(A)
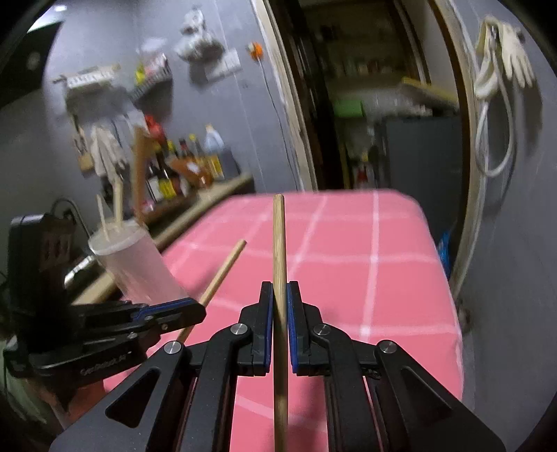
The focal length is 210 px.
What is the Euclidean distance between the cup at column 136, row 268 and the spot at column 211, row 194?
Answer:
~58.9 cm
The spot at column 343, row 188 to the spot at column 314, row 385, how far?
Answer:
~167.4 cm
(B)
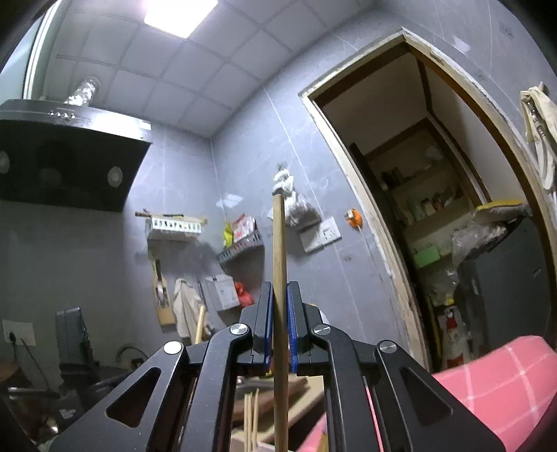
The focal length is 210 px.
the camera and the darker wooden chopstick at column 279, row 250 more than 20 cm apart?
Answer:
no
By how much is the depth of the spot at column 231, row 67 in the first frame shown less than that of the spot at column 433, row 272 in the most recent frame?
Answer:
84.0 cm
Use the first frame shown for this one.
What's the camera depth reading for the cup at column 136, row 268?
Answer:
~21.4 cm
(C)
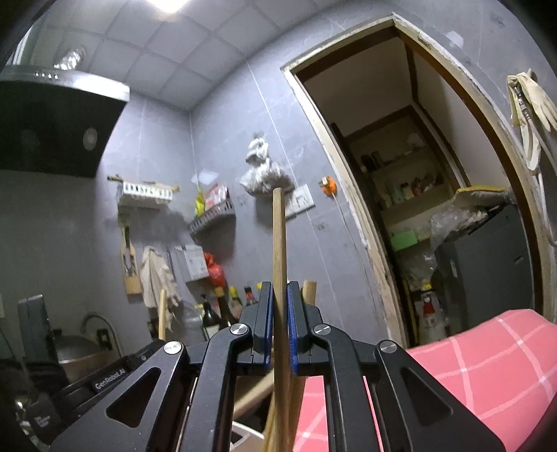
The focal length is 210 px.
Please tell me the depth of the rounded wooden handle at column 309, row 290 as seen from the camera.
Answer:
~12.6 cm
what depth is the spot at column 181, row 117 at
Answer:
~128.6 cm
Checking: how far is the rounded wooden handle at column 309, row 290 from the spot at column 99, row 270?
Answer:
~85.6 cm
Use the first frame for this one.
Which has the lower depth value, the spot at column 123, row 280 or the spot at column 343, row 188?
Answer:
the spot at column 123, row 280
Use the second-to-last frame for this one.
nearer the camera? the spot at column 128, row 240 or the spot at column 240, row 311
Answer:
the spot at column 128, row 240
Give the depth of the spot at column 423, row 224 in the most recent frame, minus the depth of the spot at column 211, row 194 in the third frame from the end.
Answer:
85.2 cm
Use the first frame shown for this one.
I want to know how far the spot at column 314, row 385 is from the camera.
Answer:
~14.9 cm
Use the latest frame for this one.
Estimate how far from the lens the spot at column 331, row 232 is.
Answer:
~75.8 cm
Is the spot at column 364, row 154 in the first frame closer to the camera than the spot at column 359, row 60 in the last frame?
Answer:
no
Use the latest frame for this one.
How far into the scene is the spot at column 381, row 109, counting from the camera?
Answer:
~168.2 cm
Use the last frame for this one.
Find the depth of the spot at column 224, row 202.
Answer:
~97.7 cm
